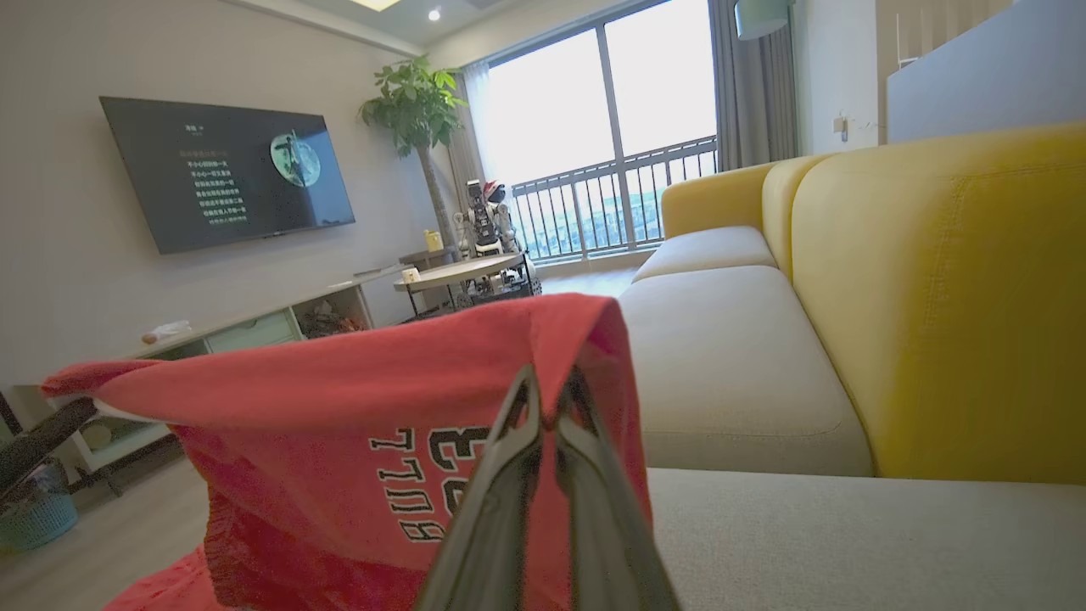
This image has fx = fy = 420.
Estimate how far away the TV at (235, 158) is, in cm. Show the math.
Real size ≈ 104.6 cm
Endpoints: (130, 176), (331, 142)
Size in the image = √((331 − 130)² + (176 − 142)²) = 204 px
Depth = focal length × real size ÷ size in the image = 420 × 104.6 ÷ 204 = 215.4 cm
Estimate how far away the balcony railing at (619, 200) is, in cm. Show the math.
Real size ≈ 72.5 cm
Endpoints: (610, 161), (631, 248)
Size in the image = √((631 − 610)² + (248 − 161)²) = 89 px
Depth = focal length × real size ÷ size in the image = 420 × 72.5 ÷ 89 = 342.1 cm
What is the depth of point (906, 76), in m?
1.096
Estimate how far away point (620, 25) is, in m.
3.092
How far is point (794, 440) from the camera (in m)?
0.575
